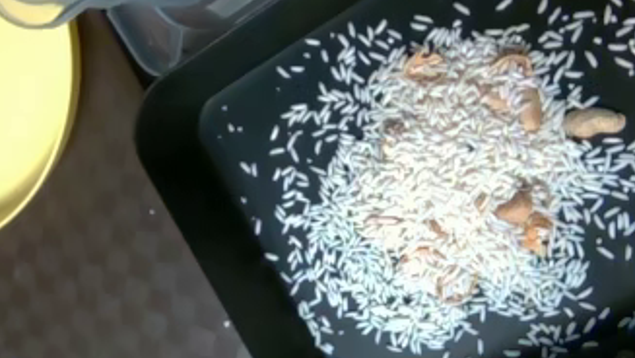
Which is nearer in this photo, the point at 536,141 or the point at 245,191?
the point at 536,141

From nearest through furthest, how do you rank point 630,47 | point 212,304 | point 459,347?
point 630,47 → point 459,347 → point 212,304

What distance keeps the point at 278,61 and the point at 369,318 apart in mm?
116

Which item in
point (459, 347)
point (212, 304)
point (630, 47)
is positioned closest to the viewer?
point (630, 47)

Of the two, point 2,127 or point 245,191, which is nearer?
point 245,191

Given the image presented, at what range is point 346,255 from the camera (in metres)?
0.271

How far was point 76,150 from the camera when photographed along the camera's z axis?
293mm

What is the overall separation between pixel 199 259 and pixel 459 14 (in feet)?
0.469

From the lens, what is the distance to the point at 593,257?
249 mm

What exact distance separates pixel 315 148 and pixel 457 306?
0.087 metres

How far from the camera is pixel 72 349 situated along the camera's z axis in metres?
0.309

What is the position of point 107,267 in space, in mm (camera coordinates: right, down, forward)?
(-101, 42, 298)

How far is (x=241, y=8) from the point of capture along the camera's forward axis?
265 millimetres

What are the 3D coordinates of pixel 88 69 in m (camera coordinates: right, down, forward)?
(-0.106, -0.051, 0.285)

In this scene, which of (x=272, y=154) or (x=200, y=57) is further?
(x=272, y=154)

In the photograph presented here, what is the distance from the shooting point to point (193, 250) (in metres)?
0.260

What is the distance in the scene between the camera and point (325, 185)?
0.268m

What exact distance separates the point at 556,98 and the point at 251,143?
0.124 metres

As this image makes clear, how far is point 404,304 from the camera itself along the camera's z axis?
268mm

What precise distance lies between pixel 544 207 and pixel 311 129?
9.8cm

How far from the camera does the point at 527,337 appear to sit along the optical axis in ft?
0.850

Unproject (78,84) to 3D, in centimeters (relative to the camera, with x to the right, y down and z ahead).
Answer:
(-11.0, -4.3, 28.5)

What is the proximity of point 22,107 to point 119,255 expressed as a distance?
85 mm
